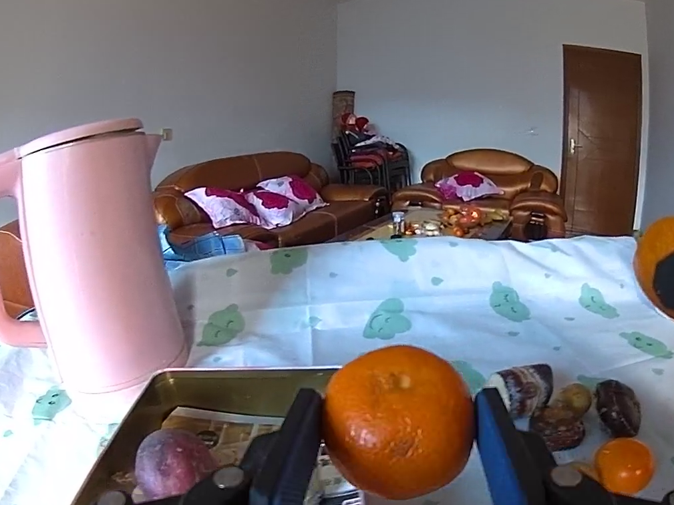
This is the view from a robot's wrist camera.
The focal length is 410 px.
**Question:** If a depth image from this camera shows near things brighter, would the purple fruit near (174, 461) appear brighter than the tall pink kettle?
**Answer:** yes

**Question:** In top-left-origin pixel coordinates, is the y of the tall pink kettle minus the y of the purple fruit near (174, 461) negative or positive?
**Answer:** negative

**Question:** A box must be placed so both the tall pink kettle and the orange near (396, 430) are to its left in the image. Which one should it sit just beside, the tall pink kettle or the orange near (396, 430)?
**Answer:** the orange

**Question:** Which of the orange near (396, 430) or the tall pink kettle would a right-to-left scan of the image pass over second?
**Answer:** the tall pink kettle

**Question:** Suppose you tipped the photo onto its side so its top edge faced right. Which of the purple fruit near (174, 461) or the tall pink kettle would sit nearer the right edge?
**Answer:** the tall pink kettle

